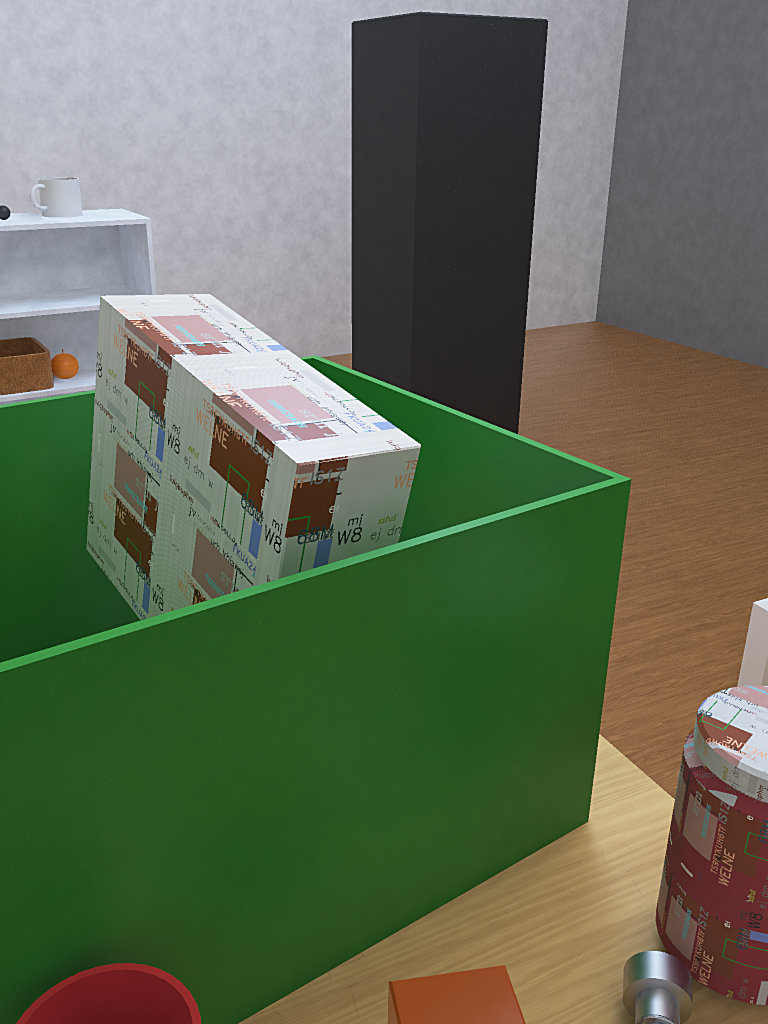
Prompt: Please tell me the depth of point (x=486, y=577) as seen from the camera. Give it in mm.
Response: 439 mm

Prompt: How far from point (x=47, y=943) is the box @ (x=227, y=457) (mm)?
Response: 212 mm

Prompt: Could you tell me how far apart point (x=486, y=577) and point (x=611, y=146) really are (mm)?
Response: 5038 mm

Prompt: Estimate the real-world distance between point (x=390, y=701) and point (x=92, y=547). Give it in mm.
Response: 257 mm

